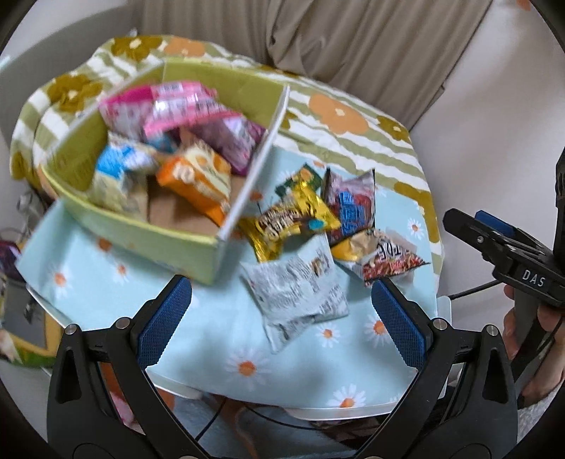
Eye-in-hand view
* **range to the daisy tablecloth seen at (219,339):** 223mm
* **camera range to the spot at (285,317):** 249mm
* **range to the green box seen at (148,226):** 149mm
